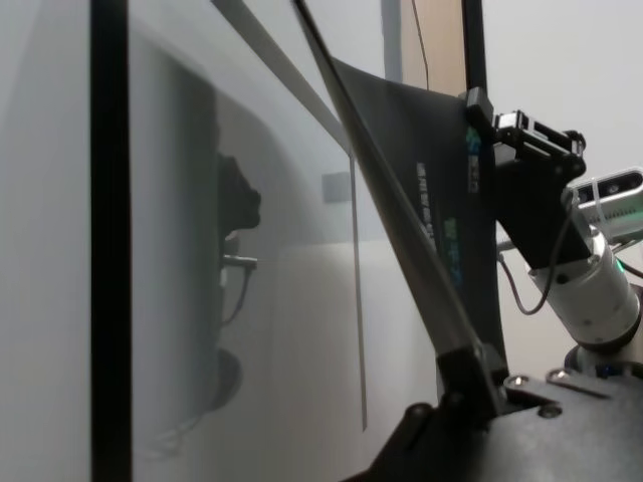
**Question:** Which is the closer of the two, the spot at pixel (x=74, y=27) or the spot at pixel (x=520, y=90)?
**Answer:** the spot at pixel (x=74, y=27)

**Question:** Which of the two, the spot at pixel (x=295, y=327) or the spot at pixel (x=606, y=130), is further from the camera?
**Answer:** the spot at pixel (x=606, y=130)

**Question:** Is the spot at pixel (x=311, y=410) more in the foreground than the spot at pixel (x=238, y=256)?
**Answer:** no

